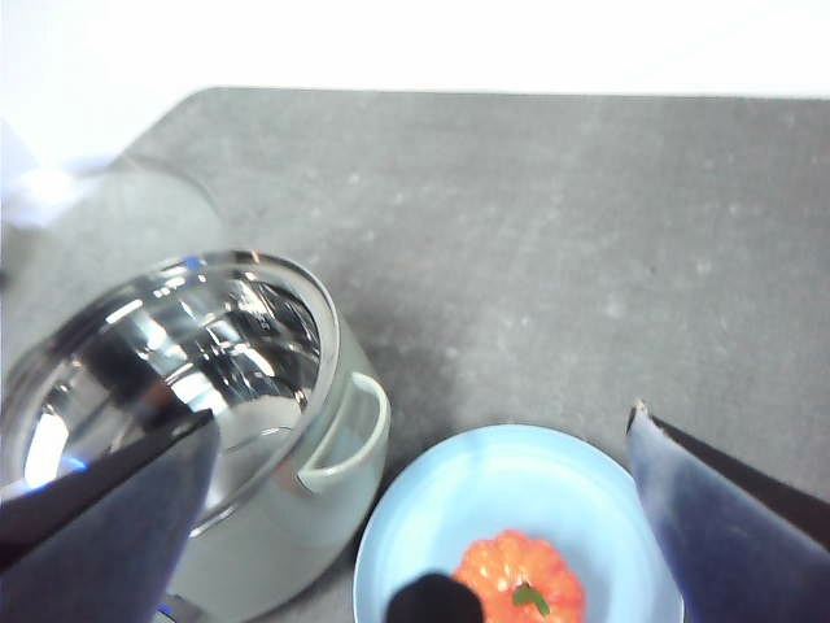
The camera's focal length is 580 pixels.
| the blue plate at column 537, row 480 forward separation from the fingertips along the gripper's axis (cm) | 22.6 |
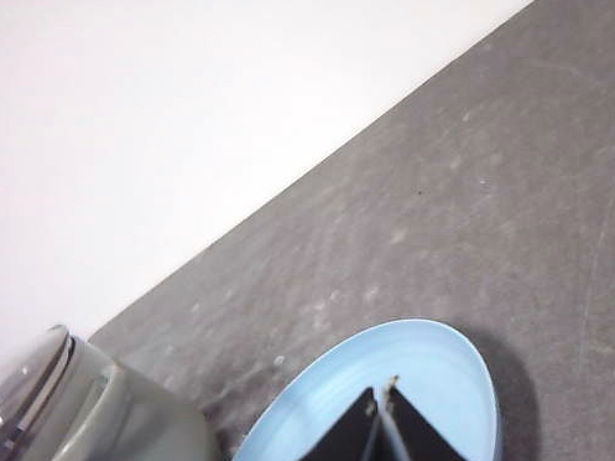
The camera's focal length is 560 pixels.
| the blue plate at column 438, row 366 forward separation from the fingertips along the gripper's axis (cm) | 16.6 |
